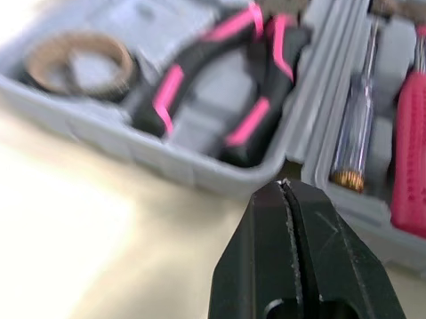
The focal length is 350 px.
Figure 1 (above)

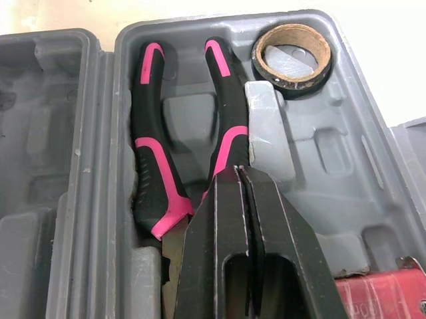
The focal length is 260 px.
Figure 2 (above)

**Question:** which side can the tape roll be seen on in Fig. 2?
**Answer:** right

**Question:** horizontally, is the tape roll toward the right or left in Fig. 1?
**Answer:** left

